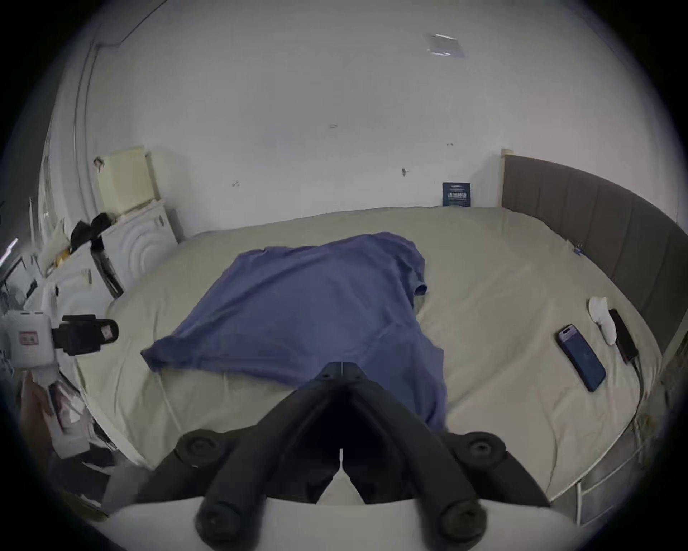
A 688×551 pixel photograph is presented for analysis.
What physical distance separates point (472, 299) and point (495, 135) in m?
1.098

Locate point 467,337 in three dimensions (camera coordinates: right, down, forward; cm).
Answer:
(20.6, 10.2, 29.1)

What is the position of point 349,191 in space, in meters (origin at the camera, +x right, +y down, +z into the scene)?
(0.027, -0.457, 1.035)

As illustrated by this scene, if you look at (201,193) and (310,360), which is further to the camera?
(201,193)

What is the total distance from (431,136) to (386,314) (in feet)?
3.286

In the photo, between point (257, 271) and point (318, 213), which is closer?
point (257, 271)

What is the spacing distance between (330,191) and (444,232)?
65.5 cm

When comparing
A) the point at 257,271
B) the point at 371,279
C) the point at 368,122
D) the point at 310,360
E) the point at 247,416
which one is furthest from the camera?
the point at 368,122

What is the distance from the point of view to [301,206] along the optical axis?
3.604ft

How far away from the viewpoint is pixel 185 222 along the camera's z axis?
3.879ft

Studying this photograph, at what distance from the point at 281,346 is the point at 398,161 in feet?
3.330

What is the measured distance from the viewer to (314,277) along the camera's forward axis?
1.559 feet

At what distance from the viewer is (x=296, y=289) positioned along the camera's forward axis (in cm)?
45.1

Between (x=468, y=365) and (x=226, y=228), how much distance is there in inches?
56.35

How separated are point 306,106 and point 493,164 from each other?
1077 mm

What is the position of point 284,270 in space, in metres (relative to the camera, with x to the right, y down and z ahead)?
(-0.154, -0.015, 0.515)

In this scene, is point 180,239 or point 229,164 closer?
point 229,164

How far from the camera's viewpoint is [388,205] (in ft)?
3.485

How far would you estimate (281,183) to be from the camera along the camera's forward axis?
1028mm

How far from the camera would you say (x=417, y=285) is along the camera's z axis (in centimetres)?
39.4

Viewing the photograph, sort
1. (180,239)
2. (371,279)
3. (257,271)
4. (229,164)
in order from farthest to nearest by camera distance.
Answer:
1. (180,239)
2. (229,164)
3. (257,271)
4. (371,279)

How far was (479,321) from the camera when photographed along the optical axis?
0.311 metres

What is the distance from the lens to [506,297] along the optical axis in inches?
13.33
